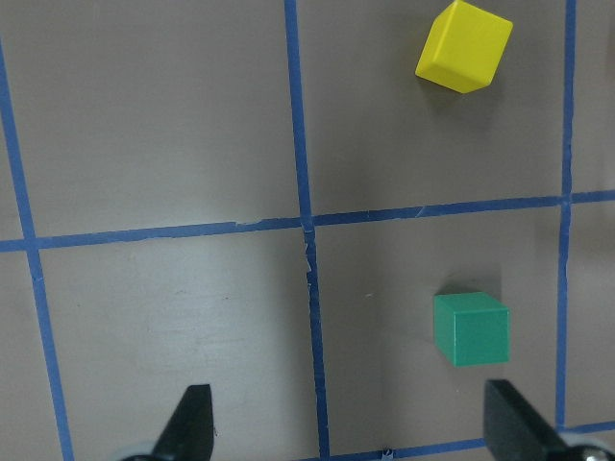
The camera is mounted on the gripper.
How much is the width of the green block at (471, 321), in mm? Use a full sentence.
The real width of the green block at (471, 321) is roughly 65 millimeters.
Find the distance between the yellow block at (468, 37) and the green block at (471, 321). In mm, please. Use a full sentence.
The segment joining the yellow block at (468, 37) and the green block at (471, 321) has a length of 223 millimeters.
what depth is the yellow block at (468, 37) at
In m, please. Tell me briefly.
The yellow block at (468, 37) sits 0.335 meters from the camera.
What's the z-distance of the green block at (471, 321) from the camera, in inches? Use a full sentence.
Along the camera's viewing axis, the green block at (471, 321) is 14.5 inches out.
